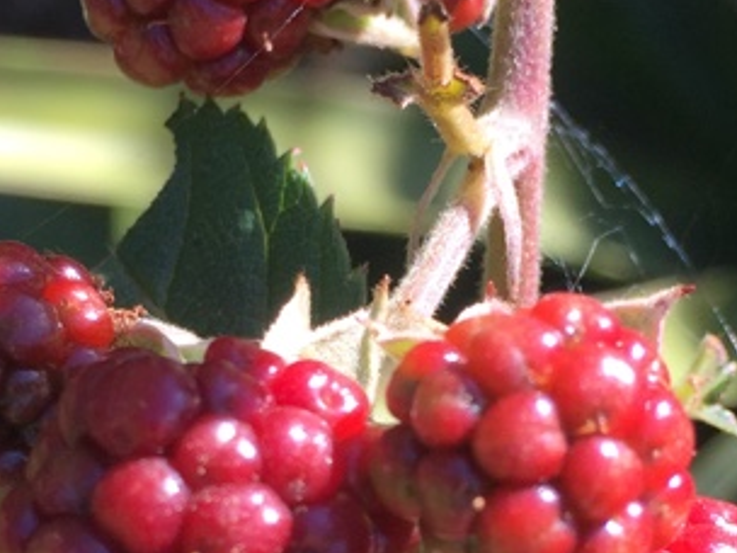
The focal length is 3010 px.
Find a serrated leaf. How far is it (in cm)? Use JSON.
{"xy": [236, 231], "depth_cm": 15.6}
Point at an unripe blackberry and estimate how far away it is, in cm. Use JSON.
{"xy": [197, 542], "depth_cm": 12.9}
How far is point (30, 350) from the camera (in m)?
0.140
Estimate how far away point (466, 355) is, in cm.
13.1
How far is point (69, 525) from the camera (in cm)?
13.0
